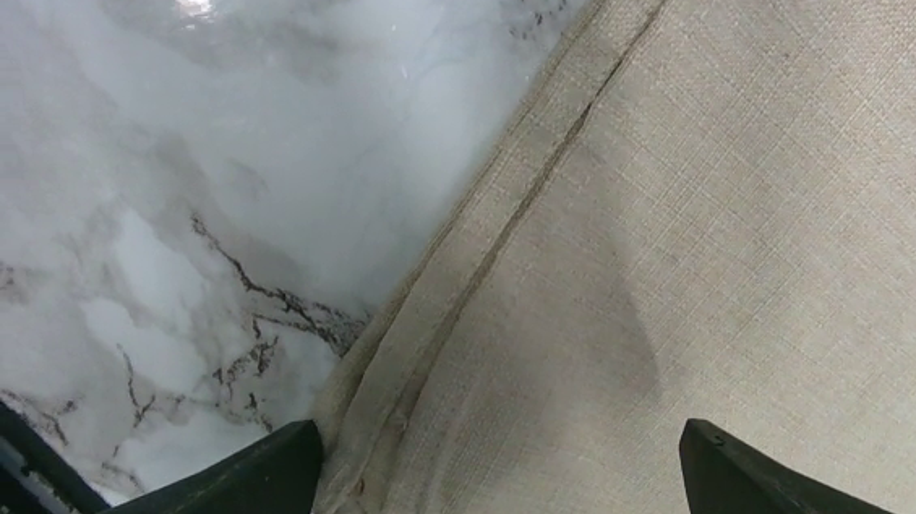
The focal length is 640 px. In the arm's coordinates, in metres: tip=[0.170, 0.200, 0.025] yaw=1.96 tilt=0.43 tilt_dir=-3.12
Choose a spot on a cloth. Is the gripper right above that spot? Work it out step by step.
Cloth: at (748, 218)
Spot straight below the gripper: (492, 416)
Error right in the picture ≈ 0.061 m
Error up in the picture ≈ 0.046 m
Picture right, in the arm's axes = (cos(yaw), sin(yaw)) = (cos(1.96), sin(1.96)) = (-0.379, 0.925)
Picture up, in the arm's axes = (-sin(yaw), cos(yaw)) = (-0.925, -0.379)
Move = error right × picture right + error up × picture up = 0.061 × (-0.379, 0.925) + 0.046 × (-0.925, -0.379) = (-0.066, 0.039) m
Goal = tip + move = (0.170, 0.200) + (-0.066, 0.039) = (0.104, 0.239) m
Distance to move = √((-0.066)² + 0.039²) = 0.077 m
Lined up (within 0.02 m)? 0.077 ≥ 0.02, so no
